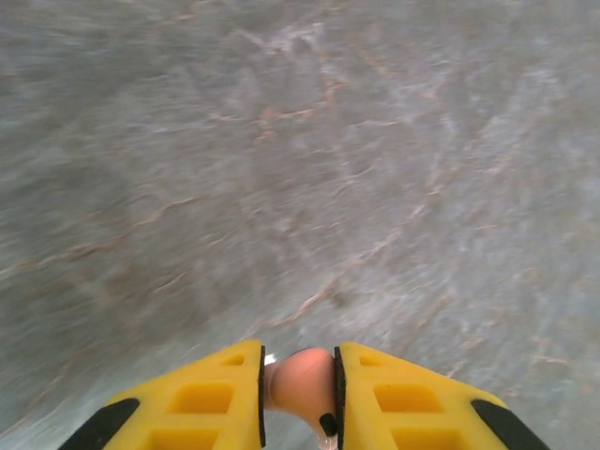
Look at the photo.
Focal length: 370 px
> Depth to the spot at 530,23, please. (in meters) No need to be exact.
0.22 meters.
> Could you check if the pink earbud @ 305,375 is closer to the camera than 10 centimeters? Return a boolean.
True
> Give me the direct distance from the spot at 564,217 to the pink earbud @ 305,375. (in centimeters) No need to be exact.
25 centimeters.
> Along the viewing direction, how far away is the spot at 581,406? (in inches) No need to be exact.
11 inches.
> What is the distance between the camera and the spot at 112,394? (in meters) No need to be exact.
0.11 meters.
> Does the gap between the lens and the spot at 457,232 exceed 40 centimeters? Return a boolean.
False
